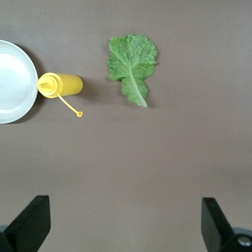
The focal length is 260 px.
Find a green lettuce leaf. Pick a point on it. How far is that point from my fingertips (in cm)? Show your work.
Where the fingertips would meet: at (127, 203), depth ≈ 16.4 cm
Green lettuce leaf: at (132, 65), depth ≈ 59.2 cm
Ahead = object depth - fingertip depth = 59.2 - 16.4 = 42.8 cm
Right of the fingertips ≈ -1.8 cm
Down from the fingertips ≈ -15.9 cm
Distance = sqrt(ahead^2 + right^2 + down^2) = sqrt(42.8^2 + (-1.8)^2 + (-15.9)^2) = 45.7 cm
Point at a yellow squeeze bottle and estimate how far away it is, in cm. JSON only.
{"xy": [63, 85], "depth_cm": 49.2}
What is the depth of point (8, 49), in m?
0.610
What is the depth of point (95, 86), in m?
0.624
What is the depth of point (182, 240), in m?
0.654
